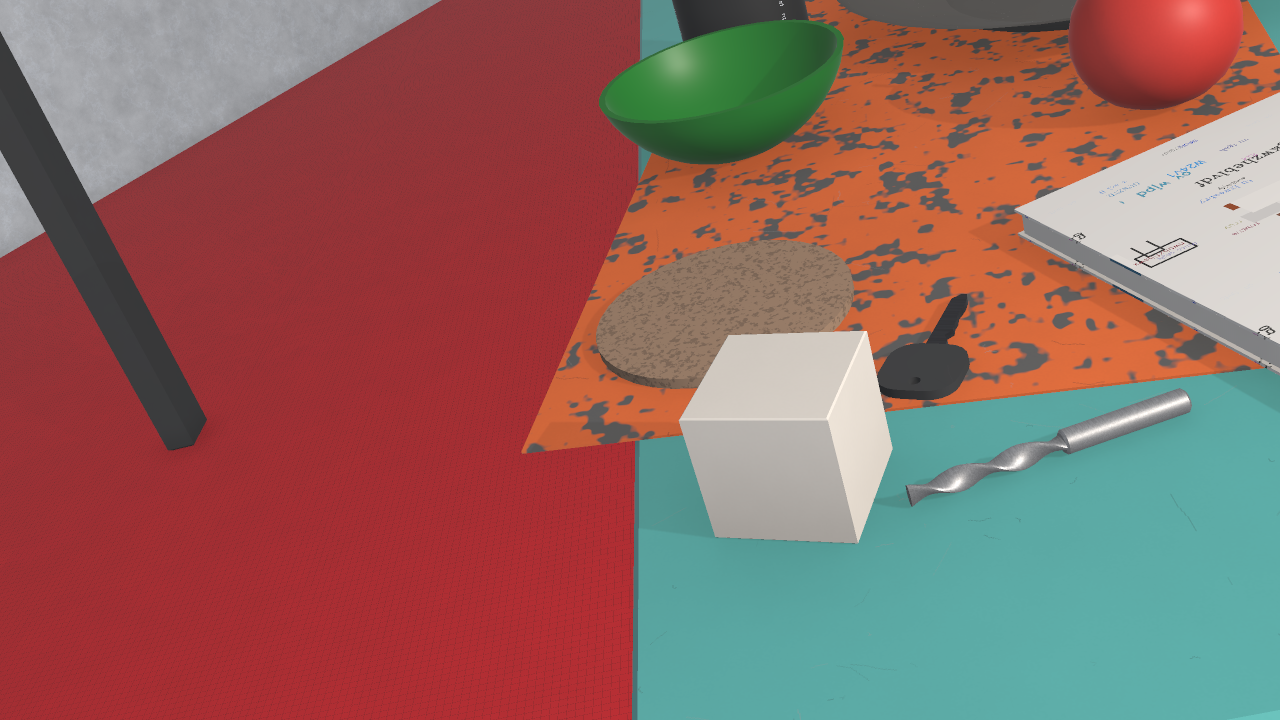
Operator: What's the camera's distance to the block at pixel x=789, y=436? Tell me briefly.
Robot: Roughly 34.1cm from the viewpoint.
Operator: Depth to point x=189, y=334, please. Answer in a sentence.
Robot: I'd say 233.7cm.
Operator: How far away from the viewer does point x=908, y=401 sit? Answer in a sentence.
Robot: It's about 40.2cm away.
Operator: Can you tell if point x=222, y=460 is closer to the camera than the bowl at pixel x=724, y=84? Answer yes or no.
Robot: No.
Operator: Which has the larger distance to the camera, point x=243, y=391 or the coaster at pixel x=718, y=303? Answer in a sentence.
Robot: The more distant is point x=243, y=391.
Operator: Tell me how far into the scene point x=1115, y=205 sits, measured from the camera. Tell me briefly.
Robot: Roughly 44.7cm from the viewpoint.
